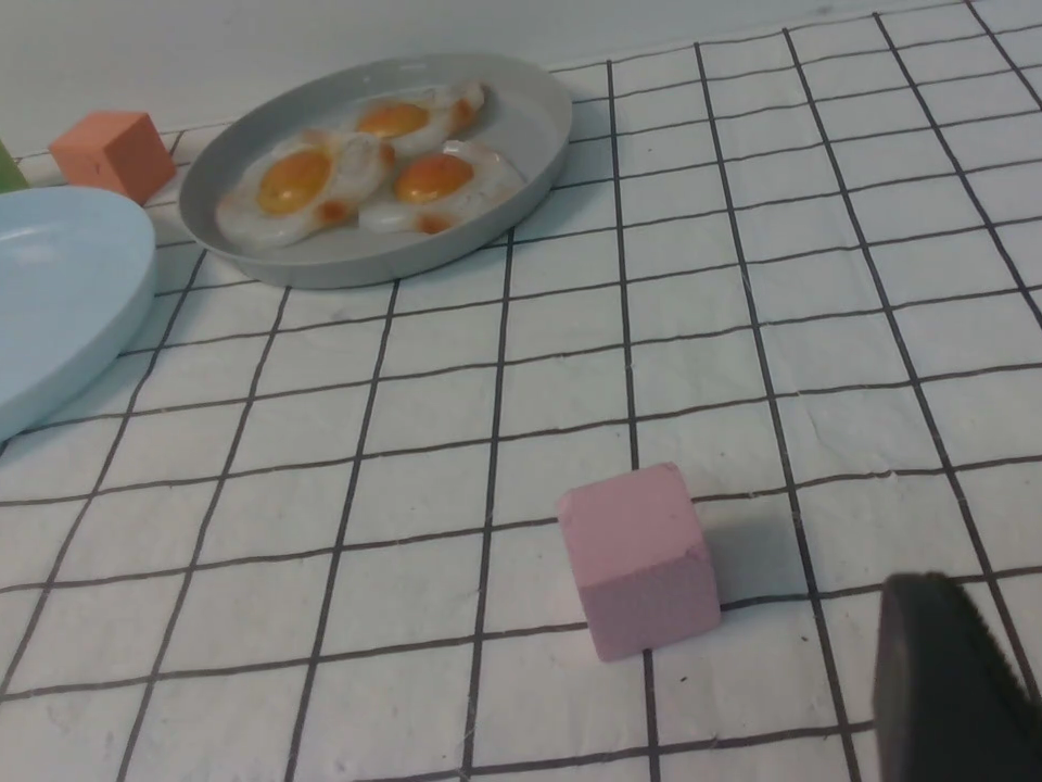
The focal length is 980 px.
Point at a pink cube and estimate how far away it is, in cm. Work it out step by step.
Position in the image: (630, 528)
Edges: (615, 477), (664, 644)
Apparent size = √((664 - 615)² + (644 - 477)²) = 174 px
Actual size ≈ 4.7 cm
Distance = focal length · actual size / apparent size = 980 · 4.7 / 174 = 26.5 cm
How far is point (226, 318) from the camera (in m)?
0.417
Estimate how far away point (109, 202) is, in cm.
46.3
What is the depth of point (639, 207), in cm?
43.2
